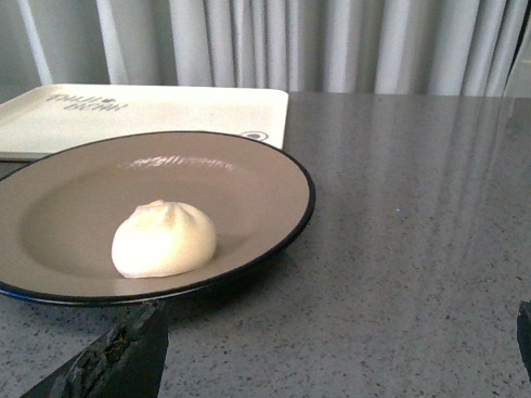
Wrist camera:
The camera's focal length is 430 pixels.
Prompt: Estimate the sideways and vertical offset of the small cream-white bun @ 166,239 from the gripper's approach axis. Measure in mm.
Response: left 77 mm, then down 53 mm

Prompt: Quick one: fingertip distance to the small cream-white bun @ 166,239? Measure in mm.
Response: about 147 mm

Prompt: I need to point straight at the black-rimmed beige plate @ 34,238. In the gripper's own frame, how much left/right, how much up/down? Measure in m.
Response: left 0.176 m, then down 0.077 m

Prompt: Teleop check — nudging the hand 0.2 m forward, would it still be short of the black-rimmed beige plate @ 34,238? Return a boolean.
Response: false

